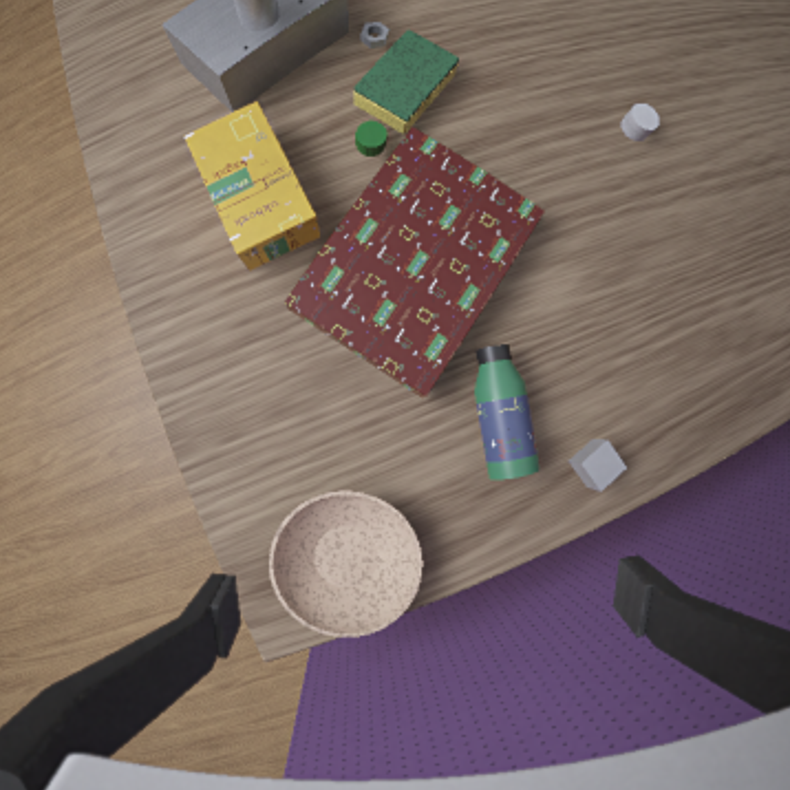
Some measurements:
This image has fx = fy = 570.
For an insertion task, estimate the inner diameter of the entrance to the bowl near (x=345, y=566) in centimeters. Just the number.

12.2

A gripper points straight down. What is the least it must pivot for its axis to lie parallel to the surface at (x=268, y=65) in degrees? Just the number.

0

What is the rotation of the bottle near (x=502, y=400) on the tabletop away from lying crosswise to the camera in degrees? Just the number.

80

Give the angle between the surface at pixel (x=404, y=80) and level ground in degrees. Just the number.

0

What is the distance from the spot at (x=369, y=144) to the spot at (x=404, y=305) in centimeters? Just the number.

16.1

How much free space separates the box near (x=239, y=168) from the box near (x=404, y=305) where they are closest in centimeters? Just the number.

1.5

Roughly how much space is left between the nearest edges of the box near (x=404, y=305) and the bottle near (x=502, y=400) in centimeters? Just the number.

1.5

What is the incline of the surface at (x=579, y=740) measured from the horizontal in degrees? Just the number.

90

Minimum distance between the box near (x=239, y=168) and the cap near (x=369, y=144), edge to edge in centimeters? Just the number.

7.0

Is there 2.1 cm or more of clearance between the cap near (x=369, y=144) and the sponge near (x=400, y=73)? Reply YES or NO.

NO.

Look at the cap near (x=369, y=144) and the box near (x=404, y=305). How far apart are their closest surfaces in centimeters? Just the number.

1.6

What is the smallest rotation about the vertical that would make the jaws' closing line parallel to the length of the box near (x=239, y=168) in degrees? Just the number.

65

